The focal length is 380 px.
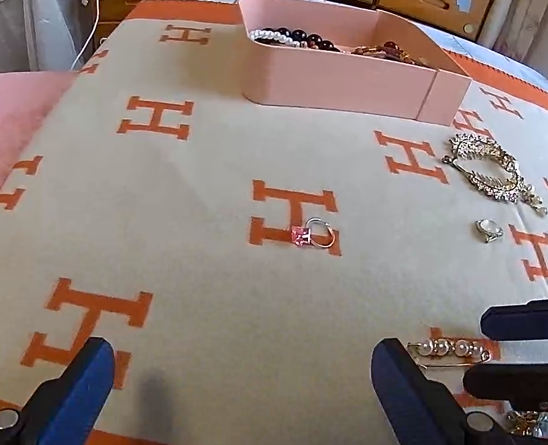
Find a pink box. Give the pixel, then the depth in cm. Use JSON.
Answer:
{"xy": [339, 80], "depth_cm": 24.9}

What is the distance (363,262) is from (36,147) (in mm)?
206

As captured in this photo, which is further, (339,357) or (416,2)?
(416,2)

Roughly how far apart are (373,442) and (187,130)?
20.0 cm

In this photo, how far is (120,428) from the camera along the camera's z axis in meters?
0.115

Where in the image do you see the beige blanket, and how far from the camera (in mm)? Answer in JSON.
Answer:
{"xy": [217, 172], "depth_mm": 207}

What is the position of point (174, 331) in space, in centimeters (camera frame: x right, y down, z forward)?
(-4.0, 4.4, 14.5)

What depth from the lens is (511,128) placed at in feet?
1.058

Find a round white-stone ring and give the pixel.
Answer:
[489,230]

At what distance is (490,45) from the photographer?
916 mm

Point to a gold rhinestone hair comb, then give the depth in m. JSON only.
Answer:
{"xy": [492, 169], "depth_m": 0.262}

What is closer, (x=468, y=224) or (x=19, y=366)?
(x=19, y=366)

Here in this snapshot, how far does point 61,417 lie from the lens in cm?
6.9

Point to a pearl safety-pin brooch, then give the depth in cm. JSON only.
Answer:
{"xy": [452, 349], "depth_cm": 15.7}

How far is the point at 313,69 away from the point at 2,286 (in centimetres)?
22.6

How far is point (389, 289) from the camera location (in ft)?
0.572

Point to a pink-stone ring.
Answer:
(315, 233)

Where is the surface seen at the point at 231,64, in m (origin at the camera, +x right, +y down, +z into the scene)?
(-0.033, -0.132, 0.294)

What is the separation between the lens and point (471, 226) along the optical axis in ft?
0.703

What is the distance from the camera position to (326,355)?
0.149 meters

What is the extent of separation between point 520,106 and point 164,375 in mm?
465

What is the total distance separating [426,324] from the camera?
0.165 metres

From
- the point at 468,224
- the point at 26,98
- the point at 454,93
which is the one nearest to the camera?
the point at 468,224
